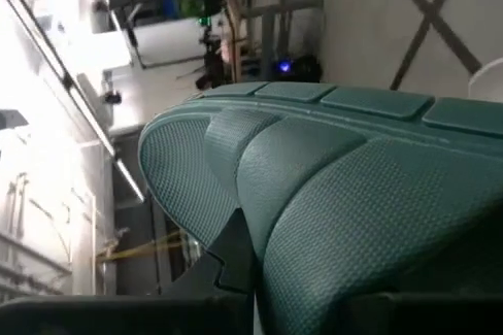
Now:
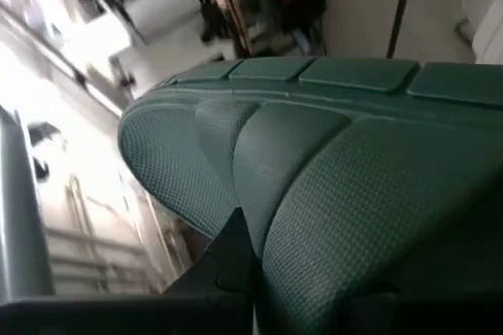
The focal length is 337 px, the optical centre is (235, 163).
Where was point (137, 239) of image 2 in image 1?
[66, 257]
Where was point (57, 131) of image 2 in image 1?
[24, 123]
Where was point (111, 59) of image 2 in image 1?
[105, 72]
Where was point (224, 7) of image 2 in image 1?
[226, 61]
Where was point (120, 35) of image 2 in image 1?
[121, 52]
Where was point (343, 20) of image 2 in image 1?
hidden
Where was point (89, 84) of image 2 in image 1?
[74, 89]
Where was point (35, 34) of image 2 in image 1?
[38, 25]
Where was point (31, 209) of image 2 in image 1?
out of view
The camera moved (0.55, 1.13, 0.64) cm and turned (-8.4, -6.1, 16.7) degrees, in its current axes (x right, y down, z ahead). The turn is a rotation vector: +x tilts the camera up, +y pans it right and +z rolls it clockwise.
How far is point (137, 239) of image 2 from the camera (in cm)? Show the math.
In image 1: (66, 257)
Lens distortion: small
With the camera's turn undone = (66, 257) rotated by (8.4, 6.1, -16.7) degrees = (138, 239)
Parallax in x = 138 - 137 = 1 px, too small to triangulate
Estimated depth: about 391.7 cm
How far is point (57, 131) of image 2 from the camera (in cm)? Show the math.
In image 1: (24, 123)
Lens distortion: small
With the camera's turn undone = (24, 123) rotated by (8.4, 6.1, -16.7) degrees = (59, 132)
Parallax in x = 59 - 57 = 2 px, too small to triangulate
Estimated depth: about 276.0 cm
